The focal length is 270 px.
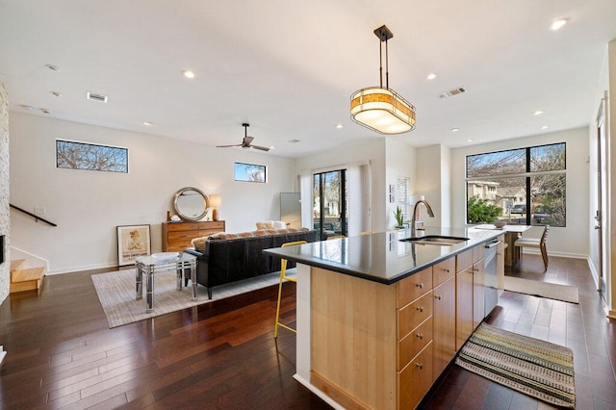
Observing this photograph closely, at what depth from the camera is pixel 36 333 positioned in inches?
103

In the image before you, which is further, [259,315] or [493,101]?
[493,101]

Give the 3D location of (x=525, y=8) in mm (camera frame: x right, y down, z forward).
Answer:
(1760, -1596, 2152)

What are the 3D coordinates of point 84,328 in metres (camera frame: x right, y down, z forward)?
(-2.30, 1.27, 2.72)

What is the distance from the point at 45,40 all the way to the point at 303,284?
337 centimetres

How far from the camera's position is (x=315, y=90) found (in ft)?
12.2

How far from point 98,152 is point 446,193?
328 inches

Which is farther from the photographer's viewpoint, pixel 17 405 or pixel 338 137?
pixel 338 137

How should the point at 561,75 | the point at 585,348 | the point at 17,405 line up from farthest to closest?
the point at 561,75, the point at 585,348, the point at 17,405

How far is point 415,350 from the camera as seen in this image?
4.96 feet

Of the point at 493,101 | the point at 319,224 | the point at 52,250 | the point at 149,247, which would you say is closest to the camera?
the point at 493,101

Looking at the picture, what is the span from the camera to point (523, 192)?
6.59 metres

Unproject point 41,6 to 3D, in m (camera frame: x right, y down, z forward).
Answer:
(-2.13, -1.59, 2.12)

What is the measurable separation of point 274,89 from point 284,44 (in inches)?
41.9

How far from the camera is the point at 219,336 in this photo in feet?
8.34

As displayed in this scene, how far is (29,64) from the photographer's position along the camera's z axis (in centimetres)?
298

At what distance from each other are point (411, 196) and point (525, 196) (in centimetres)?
263

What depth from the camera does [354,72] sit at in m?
3.17

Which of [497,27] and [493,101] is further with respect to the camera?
[493,101]

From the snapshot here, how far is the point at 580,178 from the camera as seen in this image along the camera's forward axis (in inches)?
227

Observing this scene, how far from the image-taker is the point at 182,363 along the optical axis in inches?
83.4

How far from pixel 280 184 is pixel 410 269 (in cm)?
738

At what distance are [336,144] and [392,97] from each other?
16.3 feet
